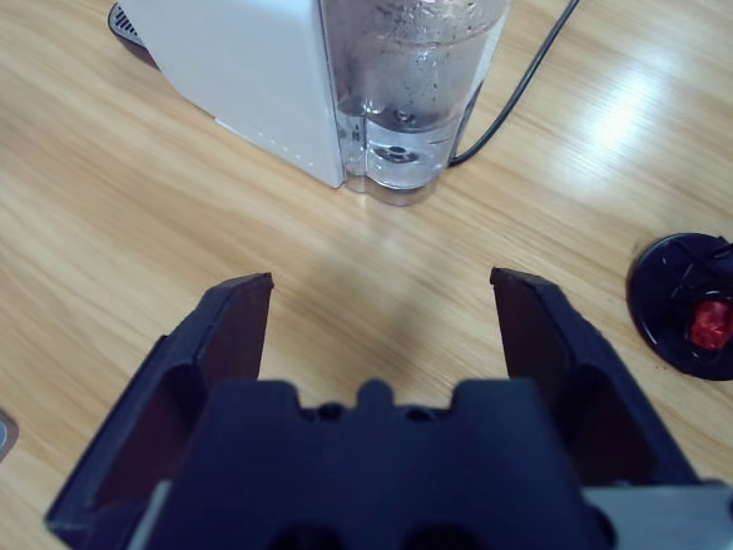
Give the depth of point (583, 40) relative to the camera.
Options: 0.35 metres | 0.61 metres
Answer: 0.35 metres
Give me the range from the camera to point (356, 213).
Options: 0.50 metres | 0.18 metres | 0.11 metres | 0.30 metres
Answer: 0.30 metres
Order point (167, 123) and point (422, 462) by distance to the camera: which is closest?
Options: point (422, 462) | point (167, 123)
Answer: point (422, 462)
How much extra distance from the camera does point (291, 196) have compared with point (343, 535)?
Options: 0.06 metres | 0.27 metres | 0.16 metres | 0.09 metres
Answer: 0.27 metres
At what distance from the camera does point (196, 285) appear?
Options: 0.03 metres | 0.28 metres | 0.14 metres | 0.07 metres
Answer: 0.28 metres
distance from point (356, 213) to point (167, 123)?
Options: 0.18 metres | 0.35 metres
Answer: 0.18 metres
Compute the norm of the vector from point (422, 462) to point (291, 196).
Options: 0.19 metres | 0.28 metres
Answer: 0.28 metres
